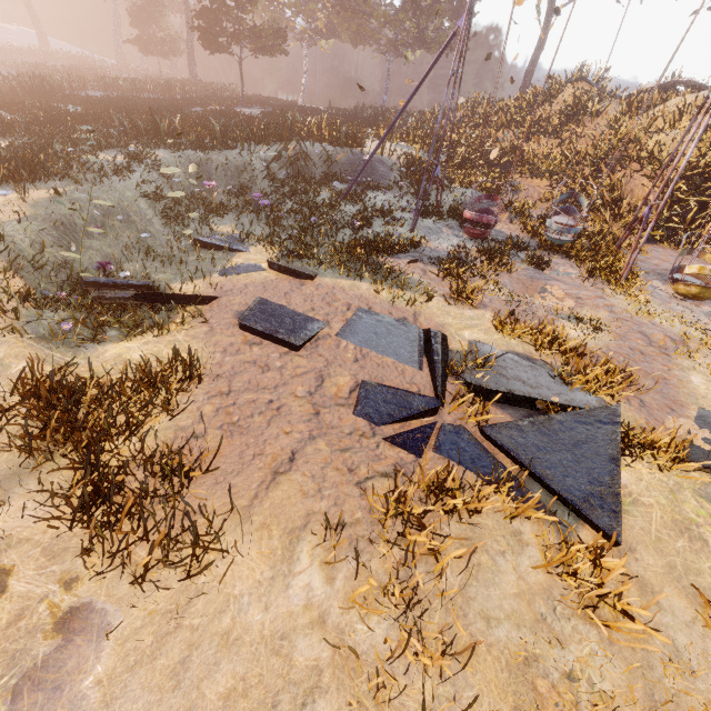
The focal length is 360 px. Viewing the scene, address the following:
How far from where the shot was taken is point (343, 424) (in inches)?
193

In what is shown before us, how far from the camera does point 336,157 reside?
55.4 feet

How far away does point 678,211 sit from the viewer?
43.9 ft

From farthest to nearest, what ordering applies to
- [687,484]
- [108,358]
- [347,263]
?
1. [347,263]
2. [108,358]
3. [687,484]

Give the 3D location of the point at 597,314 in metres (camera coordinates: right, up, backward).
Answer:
(5.63, 0.95, -8.29)

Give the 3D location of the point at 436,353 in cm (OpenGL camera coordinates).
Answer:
(138, 3, -608)

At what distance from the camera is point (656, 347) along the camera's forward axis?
7.25 m

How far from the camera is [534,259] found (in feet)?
35.8

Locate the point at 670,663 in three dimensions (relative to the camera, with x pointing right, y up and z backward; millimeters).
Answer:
(2540, -2486, -2867)

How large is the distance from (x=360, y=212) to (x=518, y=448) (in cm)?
1004

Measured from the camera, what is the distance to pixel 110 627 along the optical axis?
8.93 feet

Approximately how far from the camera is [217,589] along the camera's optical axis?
9.71 feet

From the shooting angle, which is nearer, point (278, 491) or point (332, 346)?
point (278, 491)

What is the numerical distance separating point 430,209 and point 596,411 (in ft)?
36.5

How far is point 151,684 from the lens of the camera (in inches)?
97.3

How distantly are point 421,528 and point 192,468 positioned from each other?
2.56 meters

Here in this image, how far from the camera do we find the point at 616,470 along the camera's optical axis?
419cm

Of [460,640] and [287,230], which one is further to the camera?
[287,230]

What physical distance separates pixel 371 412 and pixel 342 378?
85 cm

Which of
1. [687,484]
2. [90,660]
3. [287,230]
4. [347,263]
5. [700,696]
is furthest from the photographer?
[287,230]

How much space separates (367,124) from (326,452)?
2538 cm

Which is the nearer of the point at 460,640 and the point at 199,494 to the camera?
the point at 460,640

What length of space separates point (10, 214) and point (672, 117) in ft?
80.9
